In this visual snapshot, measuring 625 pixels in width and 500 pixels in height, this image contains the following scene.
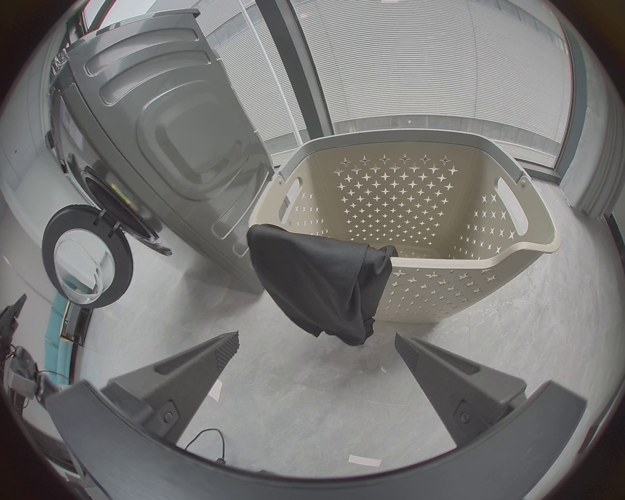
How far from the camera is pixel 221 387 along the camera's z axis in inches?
15.67

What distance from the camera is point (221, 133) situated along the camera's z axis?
1.106 ft

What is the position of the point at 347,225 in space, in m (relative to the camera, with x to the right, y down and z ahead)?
(0.098, -0.069, 0.483)

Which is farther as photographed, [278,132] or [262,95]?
[278,132]

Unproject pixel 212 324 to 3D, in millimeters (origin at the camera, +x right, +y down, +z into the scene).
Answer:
(-378, 282, 541)

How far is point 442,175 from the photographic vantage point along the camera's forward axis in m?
0.275

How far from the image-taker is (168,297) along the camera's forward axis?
708 mm

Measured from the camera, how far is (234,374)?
41.6 cm

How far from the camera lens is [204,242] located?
1.105ft

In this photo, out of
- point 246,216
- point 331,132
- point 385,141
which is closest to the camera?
point 385,141

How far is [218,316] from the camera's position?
0.555m

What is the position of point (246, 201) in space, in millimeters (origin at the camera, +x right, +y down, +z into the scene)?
(-189, -134, 451)

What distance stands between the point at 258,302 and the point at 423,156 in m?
0.601

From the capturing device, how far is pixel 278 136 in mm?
790

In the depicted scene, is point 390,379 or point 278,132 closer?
point 390,379

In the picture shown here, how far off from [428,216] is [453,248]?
0.106 metres

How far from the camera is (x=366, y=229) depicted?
48.0 centimetres

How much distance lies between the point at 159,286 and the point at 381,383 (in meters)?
1.196

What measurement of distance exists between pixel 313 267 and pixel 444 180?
332 mm

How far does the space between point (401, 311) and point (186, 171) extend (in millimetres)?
520

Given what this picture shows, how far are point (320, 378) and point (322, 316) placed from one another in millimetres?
264

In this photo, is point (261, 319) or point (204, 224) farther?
point (261, 319)

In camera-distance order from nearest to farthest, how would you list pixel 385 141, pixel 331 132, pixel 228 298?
pixel 385 141 < pixel 228 298 < pixel 331 132
